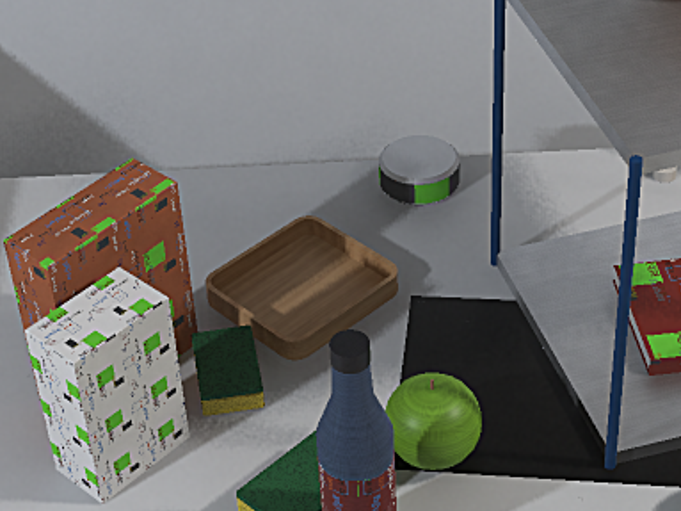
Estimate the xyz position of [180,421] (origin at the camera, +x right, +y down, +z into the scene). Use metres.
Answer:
(-0.142, 0.146, 1.409)

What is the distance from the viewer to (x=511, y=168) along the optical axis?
1.715 m

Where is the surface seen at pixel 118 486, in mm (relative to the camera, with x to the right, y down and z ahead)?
(-193, 200, 1380)

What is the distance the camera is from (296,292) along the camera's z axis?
1571mm

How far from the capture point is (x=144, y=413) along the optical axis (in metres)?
1.366

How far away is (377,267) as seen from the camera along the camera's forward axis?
5.192 ft

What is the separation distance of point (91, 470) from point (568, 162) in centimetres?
64.8

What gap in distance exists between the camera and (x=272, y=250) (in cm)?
161.4

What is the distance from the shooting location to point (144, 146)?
195.9cm

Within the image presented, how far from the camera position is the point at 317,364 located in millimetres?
1497

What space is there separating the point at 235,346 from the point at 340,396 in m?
0.304

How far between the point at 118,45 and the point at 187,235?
12.87 inches

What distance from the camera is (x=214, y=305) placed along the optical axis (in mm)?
1558

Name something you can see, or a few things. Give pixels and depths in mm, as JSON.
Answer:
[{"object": "box", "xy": [109, 383], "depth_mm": 1311}, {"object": "sponge", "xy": [228, 371], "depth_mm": 1456}, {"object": "bottle", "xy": [356, 465], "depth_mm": 1218}]
